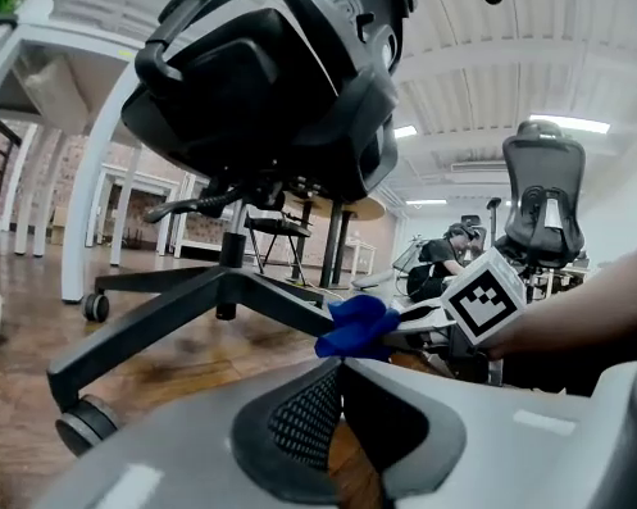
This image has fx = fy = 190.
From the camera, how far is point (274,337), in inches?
18.5
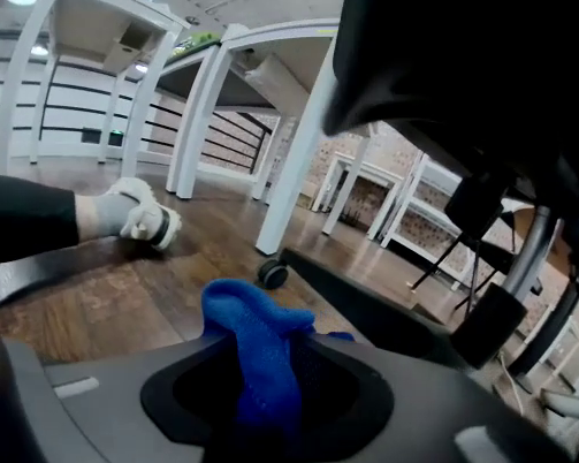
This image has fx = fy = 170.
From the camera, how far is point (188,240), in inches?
16.6
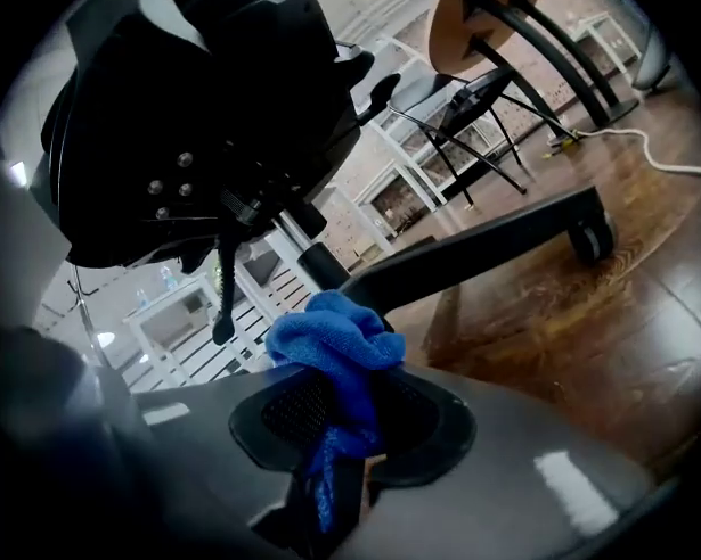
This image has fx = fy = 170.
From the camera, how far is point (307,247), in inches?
9.7
